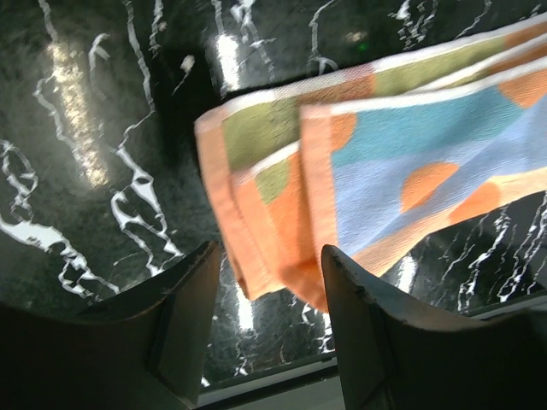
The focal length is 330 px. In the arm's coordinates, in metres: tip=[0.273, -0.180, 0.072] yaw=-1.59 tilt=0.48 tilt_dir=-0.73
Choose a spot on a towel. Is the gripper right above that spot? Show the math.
Towel: at (301, 177)
Where the gripper would land: (245, 204)
Gap right in the image ≈ 0.033 m
Gap up in the image ≈ 0.013 m
Image right, in the arm's axes = (cos(yaw), sin(yaw)) = (cos(-1.59), sin(-1.59)) = (-0.019, -1.000)
Image up, in the arm's axes = (-sin(yaw), cos(yaw)) = (1.000, -0.019)
Move = gap right × image right + gap up × image up = 0.033 × (-0.019, -1.000) + 0.013 × (1.000, -0.019) = (0.012, -0.033) m
Goal = tip + move = (0.273, -0.180) + (0.012, -0.033) = (0.285, -0.213) m
Length of the move = √(0.012² + (-0.033)²) = 0.035 m
Lined up (within 0.02 m)? 0.035 ≥ 0.02, so no
